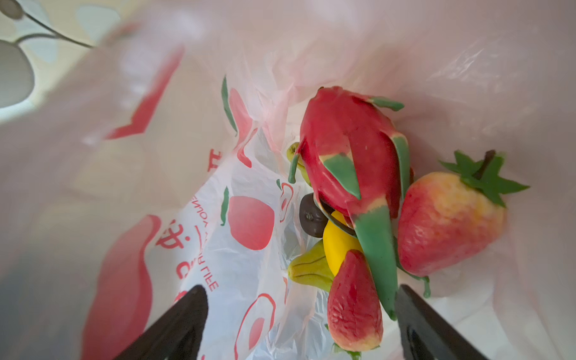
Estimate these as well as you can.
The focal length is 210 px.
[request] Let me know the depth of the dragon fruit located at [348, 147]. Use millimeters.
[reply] Roughly 163 mm.
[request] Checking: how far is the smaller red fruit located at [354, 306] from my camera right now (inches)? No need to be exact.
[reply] The camera is 7 in from the smaller red fruit located at [354, 306].
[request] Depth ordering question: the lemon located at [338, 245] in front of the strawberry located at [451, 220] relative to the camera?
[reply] no
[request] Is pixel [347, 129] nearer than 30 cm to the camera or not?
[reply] yes
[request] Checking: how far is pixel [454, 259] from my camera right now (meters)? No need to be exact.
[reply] It's about 0.14 m away.
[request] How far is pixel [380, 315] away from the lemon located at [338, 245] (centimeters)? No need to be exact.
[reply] 7 cm
